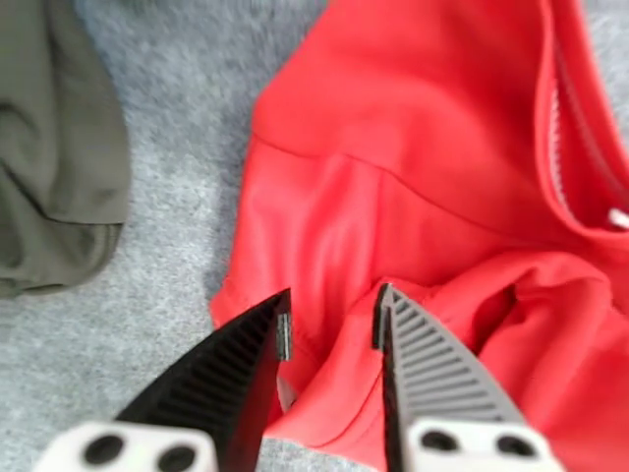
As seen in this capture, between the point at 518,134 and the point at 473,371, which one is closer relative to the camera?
the point at 473,371

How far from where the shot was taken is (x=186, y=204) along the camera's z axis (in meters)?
0.16

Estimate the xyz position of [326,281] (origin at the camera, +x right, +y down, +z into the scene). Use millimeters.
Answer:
(4, 15, 151)

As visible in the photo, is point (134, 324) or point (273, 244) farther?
point (134, 324)

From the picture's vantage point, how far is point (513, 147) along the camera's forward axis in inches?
5.22

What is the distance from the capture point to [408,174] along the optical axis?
14.0 cm

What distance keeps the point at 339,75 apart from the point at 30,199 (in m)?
0.10

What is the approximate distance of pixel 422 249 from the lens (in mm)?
149

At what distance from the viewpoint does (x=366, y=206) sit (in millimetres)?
144

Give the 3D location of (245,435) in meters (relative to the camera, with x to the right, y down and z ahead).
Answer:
(-0.013, 0.038, 0.086)

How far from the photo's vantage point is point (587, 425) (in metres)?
0.13

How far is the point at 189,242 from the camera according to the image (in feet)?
0.54

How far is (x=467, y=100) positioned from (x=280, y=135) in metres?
0.06

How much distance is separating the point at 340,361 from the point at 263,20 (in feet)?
0.35

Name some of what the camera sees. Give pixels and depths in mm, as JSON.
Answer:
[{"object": "olive garment", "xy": [49, 147], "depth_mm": 133}]

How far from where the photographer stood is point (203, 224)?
16.0 centimetres

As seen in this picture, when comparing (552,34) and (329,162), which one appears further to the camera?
(329,162)

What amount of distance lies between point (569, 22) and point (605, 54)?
41mm
